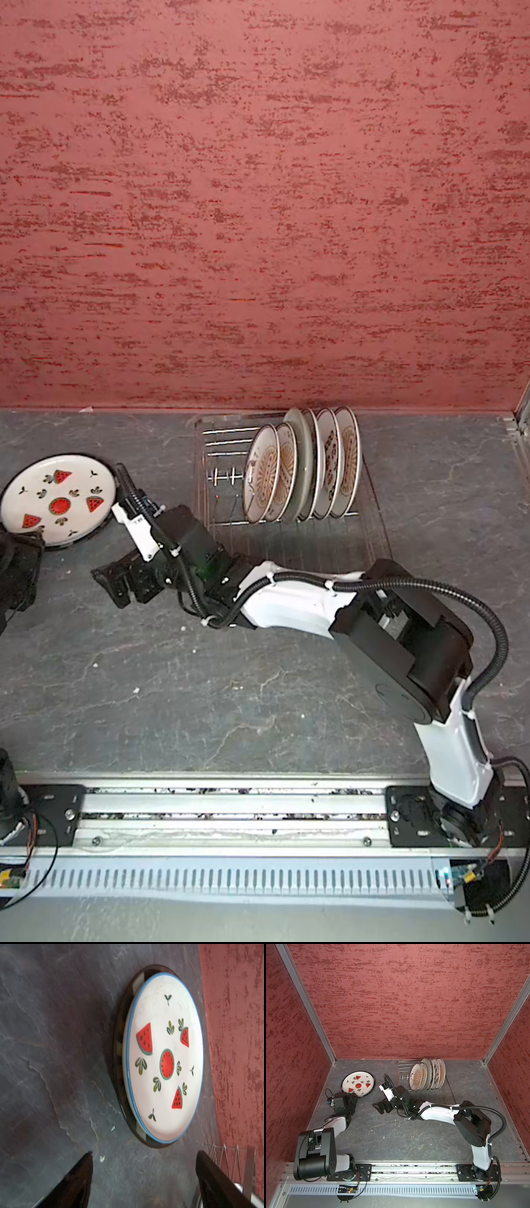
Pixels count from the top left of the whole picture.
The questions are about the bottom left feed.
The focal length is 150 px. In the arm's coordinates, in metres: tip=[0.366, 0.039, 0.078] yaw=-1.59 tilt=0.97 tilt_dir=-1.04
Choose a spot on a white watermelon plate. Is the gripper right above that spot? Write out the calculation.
White watermelon plate: pixel (165, 1058)
Spot straight below the gripper: (84, 1133)
Error right in the image ≈ 0.110 m
Error up in the image ≈ 0.071 m
Image right, in the arm's axes = (cos(yaw), sin(yaw)) = (cos(-1.59), sin(-1.59)) = (-0.019, -1.000)
Image up, in the arm's axes = (-sin(yaw), cos(yaw)) = (1.000, -0.019)
Move = error right * image right + error up * image up = 0.110 * (-0.019, -1.000) + 0.071 * (1.000, -0.019) = (0.069, -0.111) m
Target = tip + move = (0.366, 0.039) + (0.069, -0.111) = (0.435, -0.072) m
Distance to move = sqrt(0.069^2 + (-0.111)^2) = 0.131 m
Lined up (within 0.02 m)? 0.131 >= 0.02, so no
